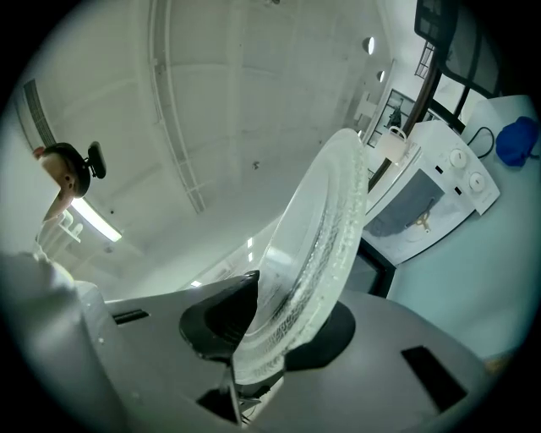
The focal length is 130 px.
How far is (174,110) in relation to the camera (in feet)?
4.20

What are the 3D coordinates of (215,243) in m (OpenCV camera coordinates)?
(-1.235, 0.706, 2.714)

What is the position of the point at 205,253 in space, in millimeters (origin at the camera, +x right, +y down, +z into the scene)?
(-1442, 903, 2594)

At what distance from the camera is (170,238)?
2485mm

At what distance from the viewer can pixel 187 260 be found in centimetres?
243.6

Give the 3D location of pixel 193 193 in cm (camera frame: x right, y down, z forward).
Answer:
(-164.1, -41.6, 244.8)

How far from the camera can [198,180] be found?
2.36 meters

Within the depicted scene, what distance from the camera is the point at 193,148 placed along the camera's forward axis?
1.91 meters

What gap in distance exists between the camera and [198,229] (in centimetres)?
272.0

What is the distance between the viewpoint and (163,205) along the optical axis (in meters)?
2.11

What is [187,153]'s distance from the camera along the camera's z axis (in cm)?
187.2

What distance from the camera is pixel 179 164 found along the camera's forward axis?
187.6cm
